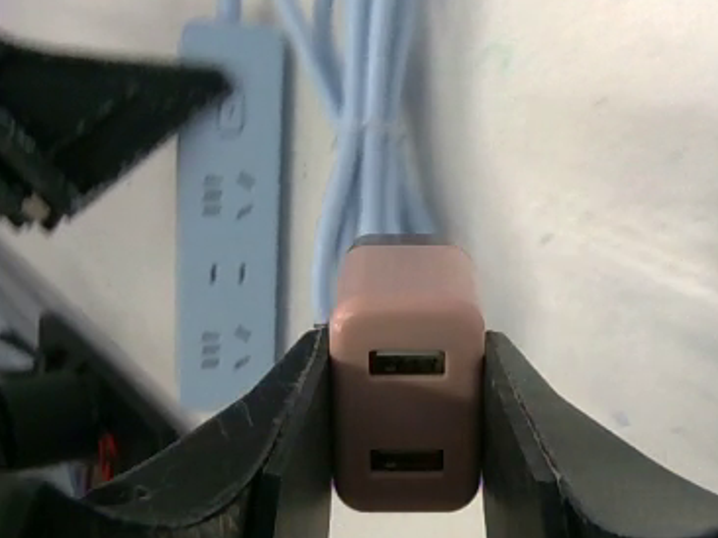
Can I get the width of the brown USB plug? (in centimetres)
2.3
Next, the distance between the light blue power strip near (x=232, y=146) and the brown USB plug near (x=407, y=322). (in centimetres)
23.4
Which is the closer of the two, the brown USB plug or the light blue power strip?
brown USB plug
